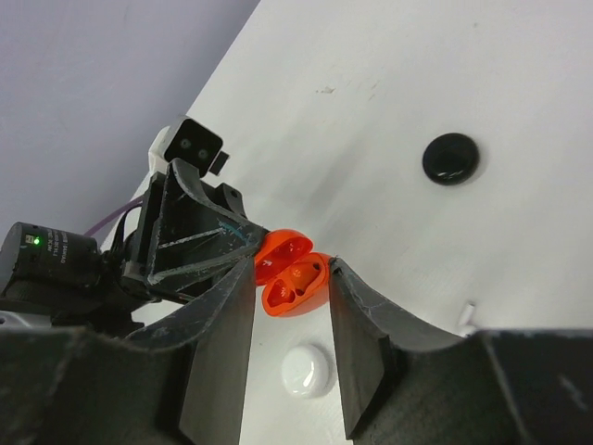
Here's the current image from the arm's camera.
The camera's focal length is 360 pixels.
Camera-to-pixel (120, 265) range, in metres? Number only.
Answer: 0.275
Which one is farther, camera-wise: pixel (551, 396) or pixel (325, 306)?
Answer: pixel (325, 306)
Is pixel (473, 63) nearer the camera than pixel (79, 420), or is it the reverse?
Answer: pixel (79, 420)
